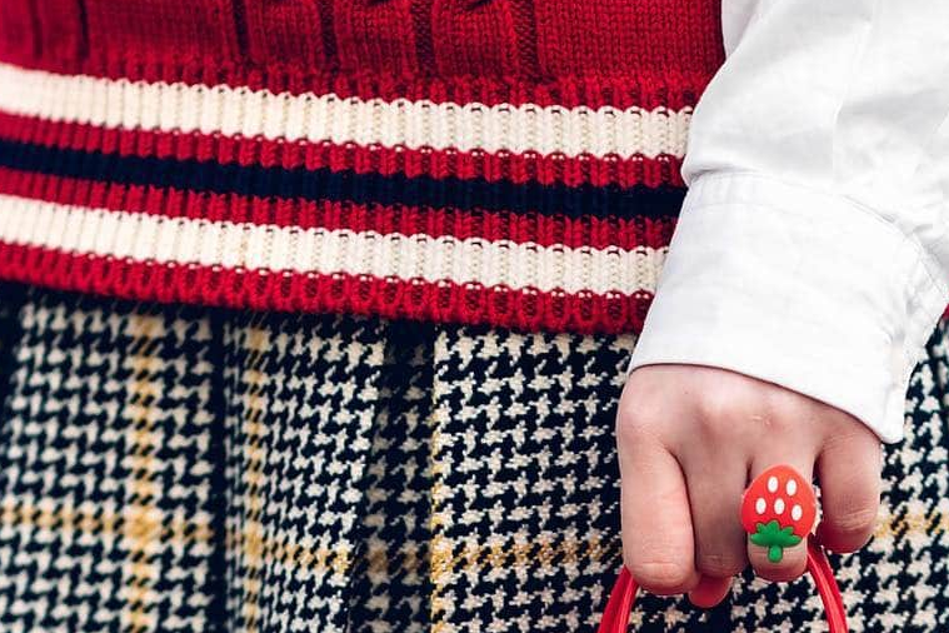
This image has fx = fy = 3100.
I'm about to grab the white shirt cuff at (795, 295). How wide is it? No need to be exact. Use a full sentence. To fit around the white shirt cuff at (795, 295), the fingers should spread 83mm.
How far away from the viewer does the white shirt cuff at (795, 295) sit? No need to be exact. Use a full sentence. From the viewpoint of this photo, the white shirt cuff at (795, 295) is 960mm away.
